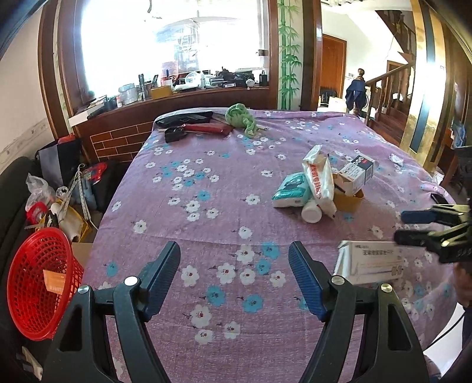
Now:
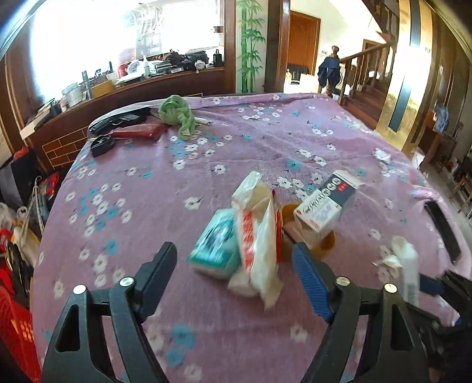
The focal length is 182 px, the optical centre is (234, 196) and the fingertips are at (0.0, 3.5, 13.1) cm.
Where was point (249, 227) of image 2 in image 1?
[315, 174]
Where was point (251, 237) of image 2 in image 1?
[317, 178]
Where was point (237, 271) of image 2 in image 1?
[308, 202]
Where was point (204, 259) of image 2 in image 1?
[286, 195]
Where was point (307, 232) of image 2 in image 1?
[346, 184]
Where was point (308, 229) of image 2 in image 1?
[347, 181]
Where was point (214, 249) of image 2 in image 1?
[293, 189]
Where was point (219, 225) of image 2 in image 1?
[292, 179]
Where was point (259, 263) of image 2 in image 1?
[326, 186]
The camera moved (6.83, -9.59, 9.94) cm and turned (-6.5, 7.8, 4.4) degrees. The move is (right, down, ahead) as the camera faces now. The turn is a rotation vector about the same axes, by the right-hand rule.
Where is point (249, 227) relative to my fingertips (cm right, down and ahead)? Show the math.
Same point in image 1: (315, 174)
Lens distortion: small
Without the rotation = (315, 174) rotated by (6.5, -7.8, -4.4) degrees = (286, 149)
Shift in y = 149 - 227 = -78 px
Pixels from centre = 149 - 196 = -47 px
Depth = (focal length * move down - pixels from centre * move ahead) / shift = (182 * (-9.59) - (-47) * 9.94) / (-78) = (-1745.38 - (-467.18)) / (-78) = -1278.2 / (-78) = 16.4 cm
Right of the camera = (x - centre x) * depth / focal length = (249 - 234) * 16.4 / 182 = 1.4 cm
Down from the camera = (y - centre y) * depth / focal length = (227 - 196) * 16.4 / 182 = 2.8 cm
Offset = (right, down, depth) - fingertips = (1.4, 2.8, 16.4) - (0.0, 3.5, 13.1) = (1.4, -0.7, 3.3) cm
Between the fingers? no
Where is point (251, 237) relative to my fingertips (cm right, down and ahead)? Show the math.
Same point in image 1: (317, 178)
Lens distortion: small
Without the rotation = (317, 178) rotated by (6.5, -7.8, -4.4) degrees = (288, 153)
Shift in y = 153 - 237 = -84 px
Pixels from centre = 153 - 196 = -43 px
Depth = (focal length * move down - pixels from centre * move ahead) / shift = (182 * (-9.59) - (-43) * 9.94) / (-84) = (-1745.38 - (-427.42)) / (-84) = -1317.96 / (-84) = 15.7 cm
Right of the camera ≈ 1.5 cm
Down from the camera ≈ 3.7 cm
Offset = (right, down, depth) - fingertips = (1.5, 3.7, 15.7) - (0.0, 3.5, 13.1) = (1.5, 0.2, 2.6) cm
Between the fingers? no
